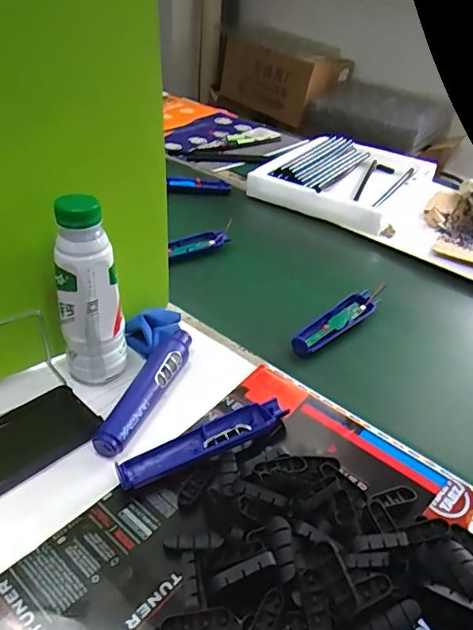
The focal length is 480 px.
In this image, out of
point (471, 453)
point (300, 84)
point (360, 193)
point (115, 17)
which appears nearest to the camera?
point (115, 17)

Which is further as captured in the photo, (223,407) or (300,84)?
(300,84)

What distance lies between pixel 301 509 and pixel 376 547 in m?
0.07

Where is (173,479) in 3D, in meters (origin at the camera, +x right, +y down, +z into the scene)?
(-0.057, 0.149, 0.436)

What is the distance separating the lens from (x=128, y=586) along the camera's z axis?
1.187 ft

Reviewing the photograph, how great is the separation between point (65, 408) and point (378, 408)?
0.38 m

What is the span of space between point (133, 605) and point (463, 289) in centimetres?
66.6

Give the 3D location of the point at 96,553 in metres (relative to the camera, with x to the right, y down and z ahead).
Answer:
(-0.110, 0.188, 0.379)

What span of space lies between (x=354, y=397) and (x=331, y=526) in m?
0.24

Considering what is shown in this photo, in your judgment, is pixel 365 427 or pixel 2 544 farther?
pixel 365 427

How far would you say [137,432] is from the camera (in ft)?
1.53

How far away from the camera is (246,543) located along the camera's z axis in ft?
1.21

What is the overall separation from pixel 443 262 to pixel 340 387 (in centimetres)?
37.7

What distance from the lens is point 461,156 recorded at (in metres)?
2.41

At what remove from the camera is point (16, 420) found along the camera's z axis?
55.3cm

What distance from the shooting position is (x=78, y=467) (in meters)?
0.44

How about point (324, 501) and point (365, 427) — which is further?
point (365, 427)

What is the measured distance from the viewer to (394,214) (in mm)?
941

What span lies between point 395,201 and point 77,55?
0.81 meters

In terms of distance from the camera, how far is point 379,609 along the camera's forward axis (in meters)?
0.34

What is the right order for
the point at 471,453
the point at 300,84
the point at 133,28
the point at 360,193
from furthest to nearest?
the point at 300,84 > the point at 360,193 > the point at 471,453 > the point at 133,28

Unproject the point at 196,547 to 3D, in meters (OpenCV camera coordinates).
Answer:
(-0.032, 0.183, 0.379)

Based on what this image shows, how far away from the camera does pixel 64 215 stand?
16.68 inches
